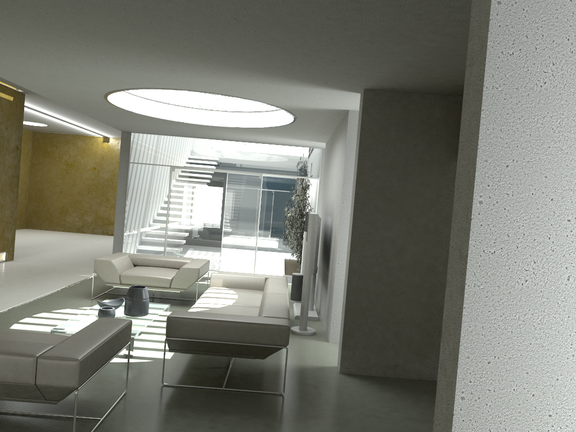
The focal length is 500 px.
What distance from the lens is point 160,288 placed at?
22.9 feet

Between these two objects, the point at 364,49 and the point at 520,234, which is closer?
the point at 520,234

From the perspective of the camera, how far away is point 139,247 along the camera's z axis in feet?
31.9

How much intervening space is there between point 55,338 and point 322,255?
4614 mm

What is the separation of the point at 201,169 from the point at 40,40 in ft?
18.6

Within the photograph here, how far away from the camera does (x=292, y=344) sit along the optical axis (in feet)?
18.3

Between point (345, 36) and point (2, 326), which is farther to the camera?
point (2, 326)

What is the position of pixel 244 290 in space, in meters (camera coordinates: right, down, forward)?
(-0.55, 0.95, 6.33)

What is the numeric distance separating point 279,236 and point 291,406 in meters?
12.0

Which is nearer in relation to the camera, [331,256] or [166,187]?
[331,256]

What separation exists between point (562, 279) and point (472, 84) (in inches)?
30.6

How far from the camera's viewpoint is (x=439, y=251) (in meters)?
4.73

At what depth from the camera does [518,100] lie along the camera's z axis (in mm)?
1753

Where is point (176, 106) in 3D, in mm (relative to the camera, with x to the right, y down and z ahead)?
(-1704, -1678, 7651)

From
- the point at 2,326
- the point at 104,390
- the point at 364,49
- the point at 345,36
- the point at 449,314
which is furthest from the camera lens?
the point at 2,326

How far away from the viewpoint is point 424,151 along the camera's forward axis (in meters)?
4.70

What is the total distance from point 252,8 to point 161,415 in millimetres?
2787

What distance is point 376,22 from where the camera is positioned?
302cm

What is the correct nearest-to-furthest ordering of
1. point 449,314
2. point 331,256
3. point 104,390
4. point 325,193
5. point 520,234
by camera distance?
point 520,234 → point 449,314 → point 104,390 → point 331,256 → point 325,193

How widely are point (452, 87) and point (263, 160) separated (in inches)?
223

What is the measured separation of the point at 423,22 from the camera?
2944mm

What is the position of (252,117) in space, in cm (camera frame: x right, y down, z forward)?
(-55, -152, 768)

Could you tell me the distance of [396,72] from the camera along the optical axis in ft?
13.3
